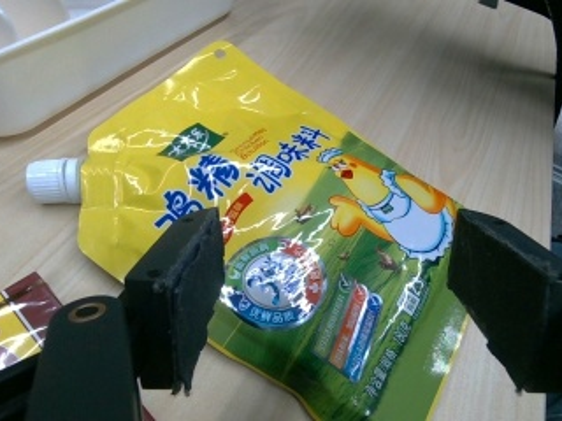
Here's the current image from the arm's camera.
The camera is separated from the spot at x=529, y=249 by 7.5 cm.
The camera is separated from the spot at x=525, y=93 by 31.6 cm.
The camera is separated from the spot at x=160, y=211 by 17.8 cm.
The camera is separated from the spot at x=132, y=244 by 16.8 cm.
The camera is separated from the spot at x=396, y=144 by 25.0 cm.
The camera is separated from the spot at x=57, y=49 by 18.9 cm.
